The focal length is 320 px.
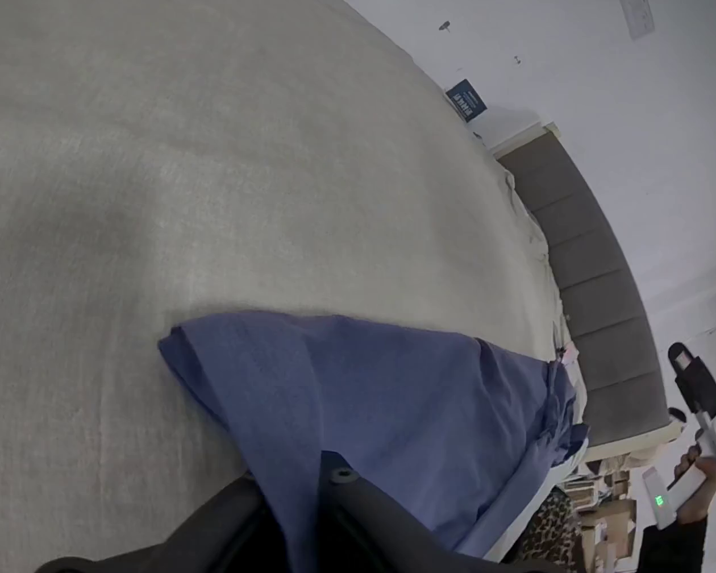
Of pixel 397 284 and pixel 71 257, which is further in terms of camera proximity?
pixel 397 284

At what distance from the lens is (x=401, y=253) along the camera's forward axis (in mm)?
221

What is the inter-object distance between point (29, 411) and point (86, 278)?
0.138ft

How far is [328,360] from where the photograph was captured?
129 millimetres

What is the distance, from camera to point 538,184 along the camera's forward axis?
1.072 metres

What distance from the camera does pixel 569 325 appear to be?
87.0 centimetres

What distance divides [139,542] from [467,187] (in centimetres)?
55.7

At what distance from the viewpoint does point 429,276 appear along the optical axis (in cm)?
24.6

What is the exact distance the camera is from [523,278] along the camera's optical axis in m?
0.607

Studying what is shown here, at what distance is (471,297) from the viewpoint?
31.1 centimetres

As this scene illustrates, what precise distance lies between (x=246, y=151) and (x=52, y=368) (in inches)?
4.87

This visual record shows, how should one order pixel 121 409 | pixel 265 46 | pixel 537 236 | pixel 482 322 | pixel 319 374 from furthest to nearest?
pixel 537 236, pixel 482 322, pixel 265 46, pixel 319 374, pixel 121 409

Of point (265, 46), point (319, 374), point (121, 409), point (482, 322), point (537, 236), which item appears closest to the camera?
point (121, 409)

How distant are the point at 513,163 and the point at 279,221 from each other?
4.305 ft

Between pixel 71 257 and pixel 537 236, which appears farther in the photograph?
pixel 537 236

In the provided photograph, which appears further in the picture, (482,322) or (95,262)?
(482,322)

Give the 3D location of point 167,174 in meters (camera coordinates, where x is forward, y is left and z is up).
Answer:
(0.103, 0.070, 0.044)

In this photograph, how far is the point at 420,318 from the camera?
0.211 m

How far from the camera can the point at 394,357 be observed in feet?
0.526

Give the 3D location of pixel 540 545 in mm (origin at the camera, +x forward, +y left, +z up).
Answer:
(400, -359, -450)

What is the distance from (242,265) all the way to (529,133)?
1454 millimetres

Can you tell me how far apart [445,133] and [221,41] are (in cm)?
49.5

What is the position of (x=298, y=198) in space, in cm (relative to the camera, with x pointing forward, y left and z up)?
(15.7, 2.9, 4.5)
